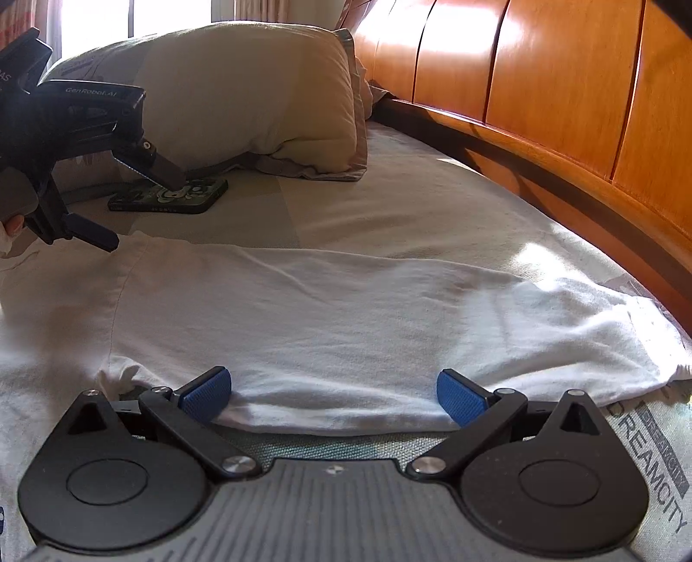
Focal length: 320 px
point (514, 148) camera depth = 37 cm
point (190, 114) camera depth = 34 cm
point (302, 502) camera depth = 5 cm
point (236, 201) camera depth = 34 cm
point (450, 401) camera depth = 12 cm
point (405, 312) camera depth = 19 cm
